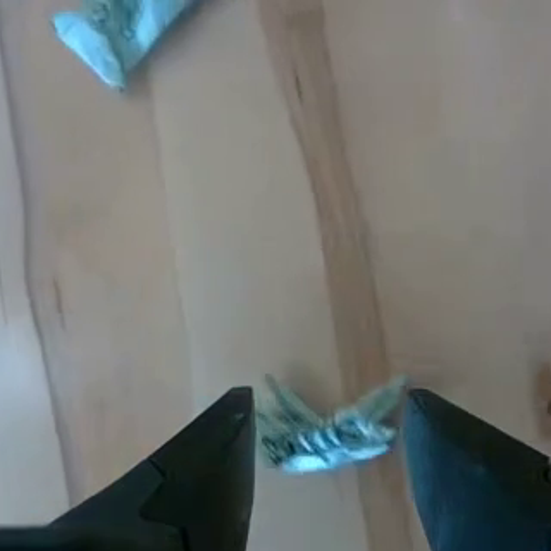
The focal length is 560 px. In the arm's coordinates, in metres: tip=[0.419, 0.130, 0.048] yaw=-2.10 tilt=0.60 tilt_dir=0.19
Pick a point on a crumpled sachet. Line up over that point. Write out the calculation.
Crumpled sachet: at (324, 429)
Spot straight below the gripper: (364, 404)
Offset right in the image: about -0.009 m
Offset up in the image: about -0.006 m
Image right, in the arm's axes = (cos(yaw), sin(yaw)) = (cos(-2.10), sin(-2.10)) = (-0.505, -0.863)
Image up, in the arm's axes = (-sin(yaw), cos(yaw)) = (0.863, -0.505)
Move = offset right * image right + offset up * image up = -0.009 * (-0.505, -0.863) + (-0.006) * (0.863, -0.505) = (-0.001, 0.011) m
New position = tip + move = (0.419, 0.130) + (-0.001, 0.011) = (0.418, 0.141) m
Length of the move = sqrt((-0.001)^2 + 0.011^2) = 0.011 m
Lined up before moving (within 0.02 m)? 0.011 < 0.02, so yes
